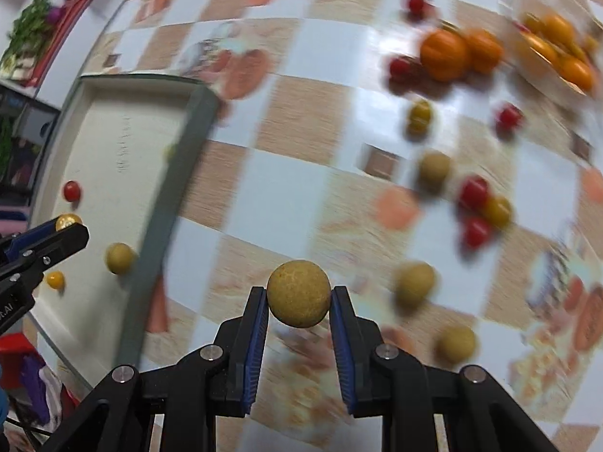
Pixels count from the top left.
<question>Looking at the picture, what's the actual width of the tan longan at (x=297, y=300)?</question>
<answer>approximately 2.4 centimeters</answer>
